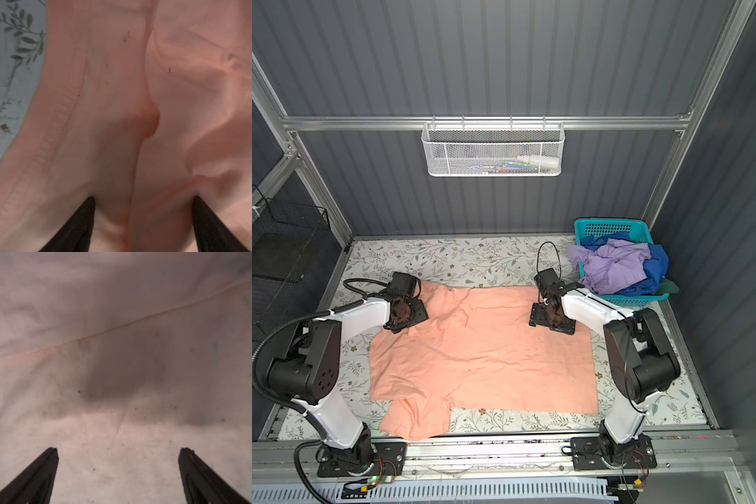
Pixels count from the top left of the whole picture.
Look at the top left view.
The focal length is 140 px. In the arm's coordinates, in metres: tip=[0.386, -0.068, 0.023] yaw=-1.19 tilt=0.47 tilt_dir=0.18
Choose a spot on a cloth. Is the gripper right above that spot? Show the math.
Cloth: pixel (150, 119)
Where the gripper would land: (141, 203)
Offset right in the image ≈ 0.007 m
Offset up in the image ≈ 0.054 m
Image right, in the arm's axes = (cos(yaw), sin(yaw)) = (cos(-1.19), sin(-1.19)) = (0.372, -0.928)
Image up, in the arm's axes = (-sin(yaw), cos(yaw)) = (0.928, 0.372)
Move = offset right · image right + offset up · image up = 0.007 · (0.372, -0.928) + 0.054 · (0.928, 0.372) = (0.053, 0.014) m
Goal = tip + move = (0.386, -0.068) + (0.053, 0.014) = (0.439, -0.054) m
Length of the move = √(0.053² + 0.014²) = 0.055 m
Lined up (within 0.02 m)? 0.055 ≥ 0.02, so no
